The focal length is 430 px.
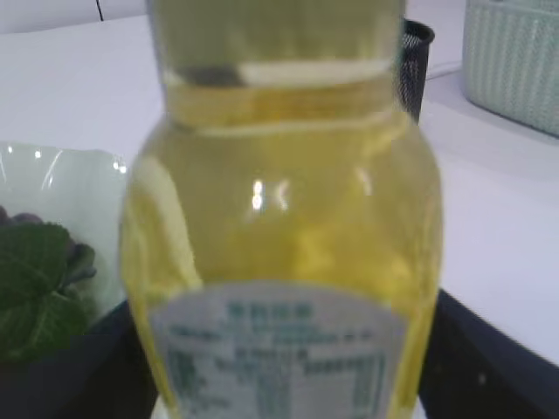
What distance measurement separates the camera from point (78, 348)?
8.3 cm

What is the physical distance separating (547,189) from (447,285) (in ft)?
0.41

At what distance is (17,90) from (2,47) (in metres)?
0.21

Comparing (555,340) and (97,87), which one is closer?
(555,340)

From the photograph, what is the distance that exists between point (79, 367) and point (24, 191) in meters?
0.20

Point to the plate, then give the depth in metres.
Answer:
[61,205], 0.241 metres

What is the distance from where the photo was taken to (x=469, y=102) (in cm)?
41.9

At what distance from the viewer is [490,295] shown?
0.22 meters

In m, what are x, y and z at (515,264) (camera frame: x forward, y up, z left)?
(0.239, -0.038, -0.130)

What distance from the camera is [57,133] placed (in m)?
0.41

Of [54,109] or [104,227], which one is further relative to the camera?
[54,109]

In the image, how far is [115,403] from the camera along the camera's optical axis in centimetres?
8.5

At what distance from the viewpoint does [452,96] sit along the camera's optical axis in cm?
43.3

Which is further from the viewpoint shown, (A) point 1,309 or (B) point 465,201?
(B) point 465,201

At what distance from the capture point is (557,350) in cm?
19.3

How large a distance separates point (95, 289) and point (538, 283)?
0.23 meters

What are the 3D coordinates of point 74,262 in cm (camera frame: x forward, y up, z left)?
(21.2, -3.3, 10.0)

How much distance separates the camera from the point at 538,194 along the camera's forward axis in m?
0.29

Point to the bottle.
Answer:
(284, 218)
